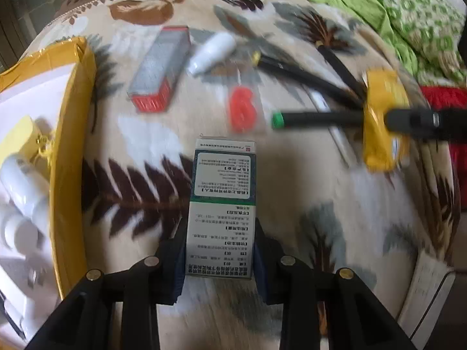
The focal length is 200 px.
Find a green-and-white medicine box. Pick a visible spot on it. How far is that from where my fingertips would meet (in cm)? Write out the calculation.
Where the fingertips would meet: at (219, 222), depth: about 13.1 cm
Green-and-white medicine box: at (222, 207), depth: about 9.7 cm
Forward = object depth - fingertip depth = 9.7 - 13.1 = -3.4 cm
Right of the fingertips: about 0.2 cm
Down from the fingertips: about -1.7 cm
Total distance = sqrt(forward^2 + right^2 + down^2) = sqrt((-3.4)^2 + 0.2^2 + (-1.7)^2) = 3.8 cm
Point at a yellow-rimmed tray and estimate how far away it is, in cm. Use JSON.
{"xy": [72, 133], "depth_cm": 11.5}
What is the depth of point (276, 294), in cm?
6.4
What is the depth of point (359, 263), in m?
0.14
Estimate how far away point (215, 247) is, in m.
0.09
